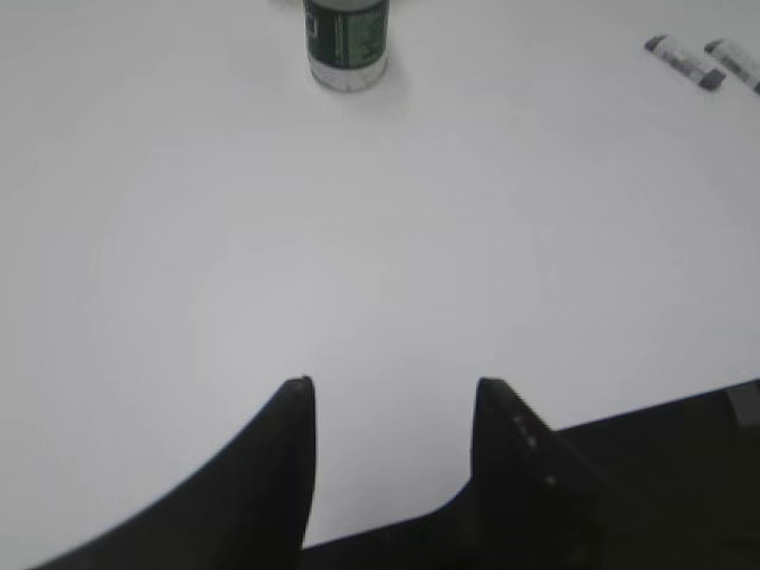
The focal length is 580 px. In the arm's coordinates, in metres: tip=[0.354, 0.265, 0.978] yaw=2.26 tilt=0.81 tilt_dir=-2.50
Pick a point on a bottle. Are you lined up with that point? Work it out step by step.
Bottle: pixel (347, 30)
Spot straight below the gripper: (362, 494)
Gap right in the image ~ -0.018 m
Gap up in the image ~ 0.279 m
Image right, in the arm's axes = (cos(yaw), sin(yaw)) = (cos(2.26), sin(2.26)) = (-0.636, 0.772)
Image up, in the arm's axes = (-sin(yaw), cos(yaw)) = (-0.772, -0.636)
Move = gap right * image right + gap up * image up = -0.018 * (-0.636, 0.772) + 0.279 * (-0.772, -0.636) = (-0.204, -0.191) m
New position = tip + move = (0.354, 0.265) + (-0.204, -0.191) = (0.150, 0.074) m
Length of the move = sqrt((-0.204)**2 + (-0.191)**2) = 0.279 m
Lined up (within 0.02 m)? 0.279 >= 0.02, so no
